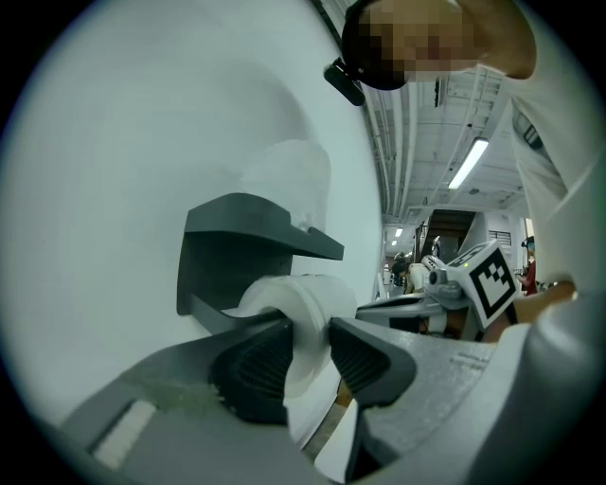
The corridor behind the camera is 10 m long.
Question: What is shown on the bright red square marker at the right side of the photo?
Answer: The square marker isn't red; it carries a black and white blocky pattern.

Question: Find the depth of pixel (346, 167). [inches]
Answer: ~20.4 inches

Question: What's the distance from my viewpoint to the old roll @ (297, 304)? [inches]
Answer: ~4.0 inches

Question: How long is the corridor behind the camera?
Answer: The corridor behind the camera is 10 m long.

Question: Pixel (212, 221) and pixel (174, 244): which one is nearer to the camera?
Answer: pixel (212, 221)

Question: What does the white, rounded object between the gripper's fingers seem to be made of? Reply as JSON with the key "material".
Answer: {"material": "paper"}

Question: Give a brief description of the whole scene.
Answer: A gripper with dark ridged fingers reaches toward a dark grey holder on a pale wall. A person wearing a dark cap leans in from above, their face blurred out. On the right, a long indoor space with ceiling pipes and lights stretches into the background.

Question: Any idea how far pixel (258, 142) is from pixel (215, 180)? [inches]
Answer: ~3.4 inches

